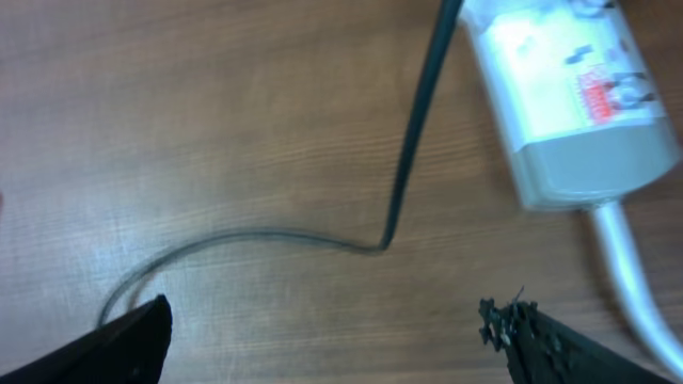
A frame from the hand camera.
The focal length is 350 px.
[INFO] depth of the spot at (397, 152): 20 centimetres
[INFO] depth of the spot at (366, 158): 20 centimetres
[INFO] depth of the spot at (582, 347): 7 centimetres
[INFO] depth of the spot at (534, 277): 17 centimetres
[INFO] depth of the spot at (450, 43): 21 centimetres
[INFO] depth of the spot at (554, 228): 18 centimetres
